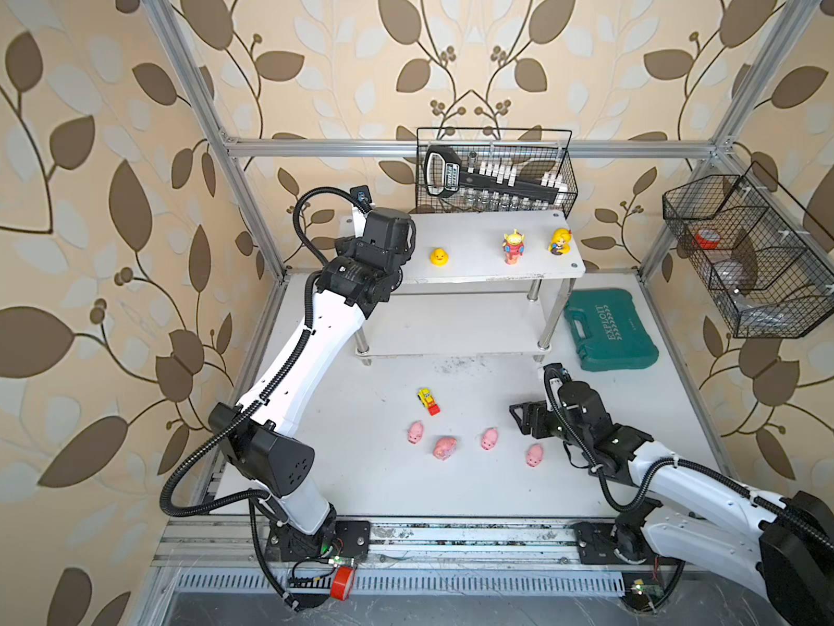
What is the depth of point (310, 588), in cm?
73.3
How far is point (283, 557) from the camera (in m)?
0.729
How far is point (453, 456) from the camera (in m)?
0.854
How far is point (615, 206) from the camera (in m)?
1.078
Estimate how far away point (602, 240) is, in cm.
114.6
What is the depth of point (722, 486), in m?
0.489
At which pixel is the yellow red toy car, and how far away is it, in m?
(426, 396), 0.929 m
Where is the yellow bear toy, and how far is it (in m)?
(558, 244), 0.761 m
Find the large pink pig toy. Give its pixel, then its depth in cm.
(442, 448), 82.4 cm
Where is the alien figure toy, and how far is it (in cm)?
(513, 248), 71.6 cm
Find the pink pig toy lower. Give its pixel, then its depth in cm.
(533, 456), 83.8 cm
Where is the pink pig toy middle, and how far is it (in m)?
(489, 440), 0.862 m
